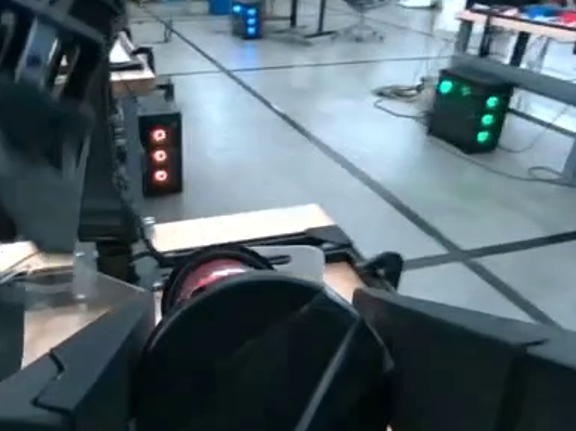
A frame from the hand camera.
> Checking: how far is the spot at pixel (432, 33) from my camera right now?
That's 576.3 centimeters.
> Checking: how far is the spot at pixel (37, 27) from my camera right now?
That's 18.0 centimeters.
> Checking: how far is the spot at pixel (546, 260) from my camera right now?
That's 247.0 centimeters.
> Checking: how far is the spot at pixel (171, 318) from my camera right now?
That's 8.3 centimeters.
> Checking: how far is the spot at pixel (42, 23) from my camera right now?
That's 18.1 centimeters.
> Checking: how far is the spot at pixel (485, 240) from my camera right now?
That's 260.4 centimeters.
